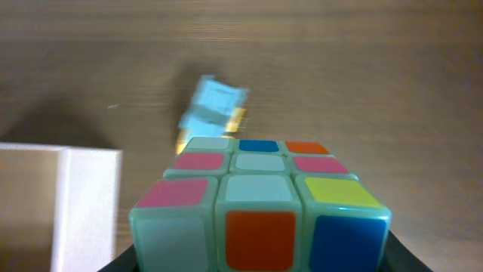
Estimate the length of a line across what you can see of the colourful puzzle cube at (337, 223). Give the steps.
Physical size ≈ 2.0 cm
Edge pixels: (303, 223), (389, 223)
Size in the image = 389 − 303 = 86 px
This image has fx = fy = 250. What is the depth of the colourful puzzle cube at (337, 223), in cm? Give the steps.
Distance = focal length × physical size ÷ size in the image = 250 × 2.0 ÷ 86 = 5.8 cm
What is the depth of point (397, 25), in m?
0.35
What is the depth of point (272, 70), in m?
0.34
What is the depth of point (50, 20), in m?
0.35
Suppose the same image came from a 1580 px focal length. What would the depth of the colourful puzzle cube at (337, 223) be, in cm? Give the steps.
Distance = focal length × physical size ÷ size in the image = 1580 × 2.0 ÷ 86 = 36.7 cm
